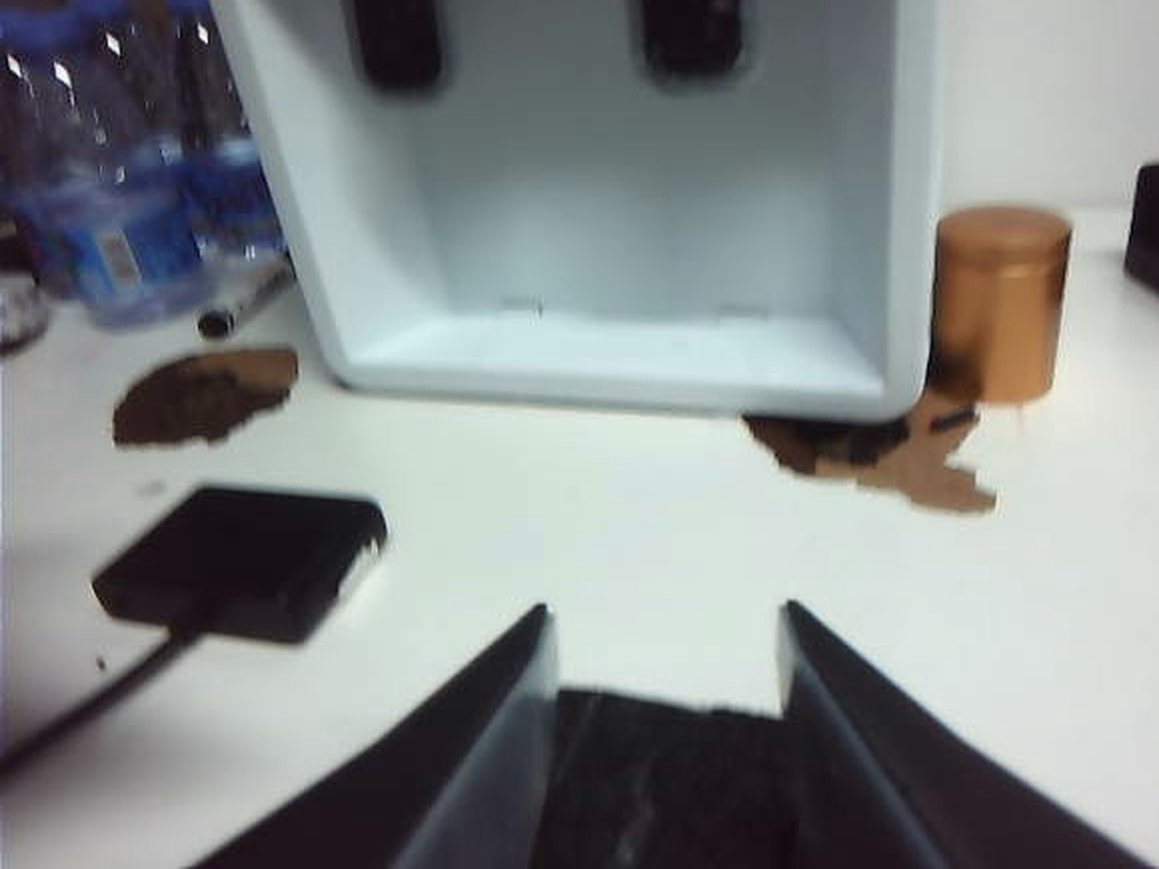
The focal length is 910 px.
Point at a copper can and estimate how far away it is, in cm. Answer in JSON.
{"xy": [998, 302], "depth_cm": 32.8}
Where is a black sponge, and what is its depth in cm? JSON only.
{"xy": [670, 780], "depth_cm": 18.2}
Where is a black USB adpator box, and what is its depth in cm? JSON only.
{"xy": [238, 560], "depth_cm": 27.3}
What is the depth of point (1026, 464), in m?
0.32
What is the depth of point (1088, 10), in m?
0.49
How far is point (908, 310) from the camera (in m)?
0.32
